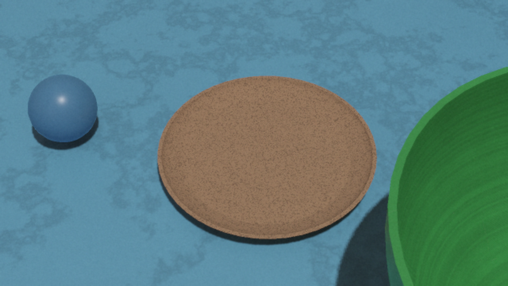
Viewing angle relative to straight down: 43 degrees
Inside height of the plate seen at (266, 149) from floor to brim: 0.7cm
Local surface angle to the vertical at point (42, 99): 54 degrees
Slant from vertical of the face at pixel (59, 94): 68 degrees
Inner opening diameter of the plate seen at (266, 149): 13.1cm
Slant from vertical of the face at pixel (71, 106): 40 degrees
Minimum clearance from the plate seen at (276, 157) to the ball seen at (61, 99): 4.3cm
